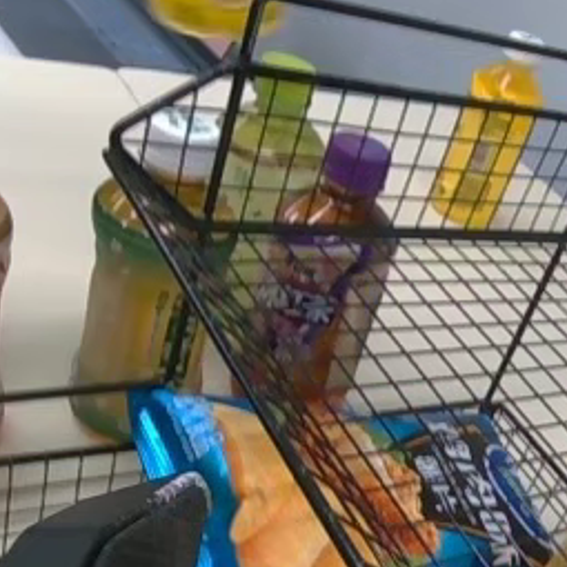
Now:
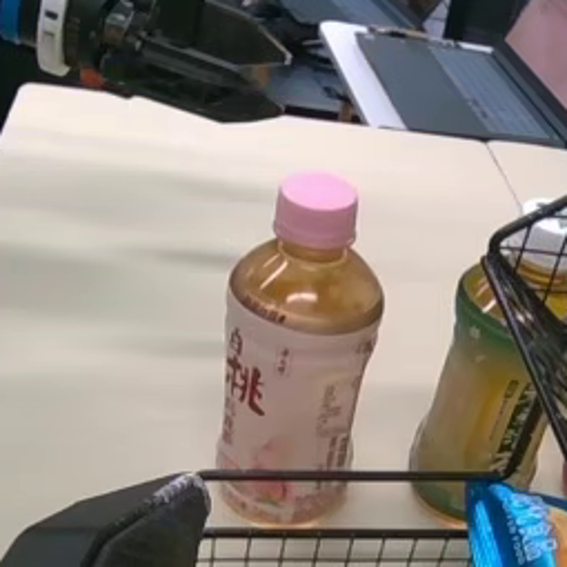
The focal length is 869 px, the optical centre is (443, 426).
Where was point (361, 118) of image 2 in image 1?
out of view
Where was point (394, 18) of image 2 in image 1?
out of view
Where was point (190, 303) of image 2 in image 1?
out of view
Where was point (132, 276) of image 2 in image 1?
out of view
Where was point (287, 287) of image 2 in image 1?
out of view
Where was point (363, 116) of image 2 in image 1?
out of view
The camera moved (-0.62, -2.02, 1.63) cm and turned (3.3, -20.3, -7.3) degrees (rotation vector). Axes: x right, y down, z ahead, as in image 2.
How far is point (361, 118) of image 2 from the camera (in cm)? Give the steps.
In image 1: out of view, so can't triangulate
Estimated depth: about 103.0 cm
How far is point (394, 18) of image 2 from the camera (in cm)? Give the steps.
In image 1: out of view, so can't triangulate
Estimated depth: about 150.8 cm
